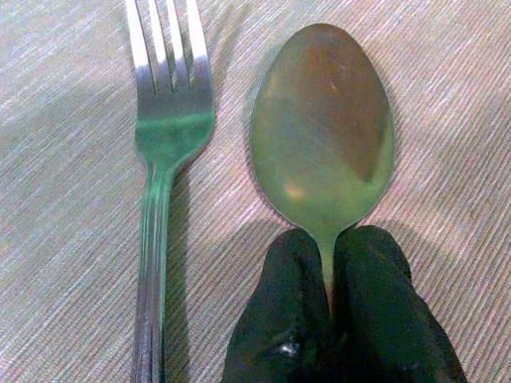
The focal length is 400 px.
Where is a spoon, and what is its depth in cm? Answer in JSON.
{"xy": [322, 129], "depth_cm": 10.9}
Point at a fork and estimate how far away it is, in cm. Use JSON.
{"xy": [158, 178], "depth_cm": 11.1}
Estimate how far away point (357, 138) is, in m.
0.11
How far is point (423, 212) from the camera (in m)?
0.11
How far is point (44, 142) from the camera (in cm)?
12.7
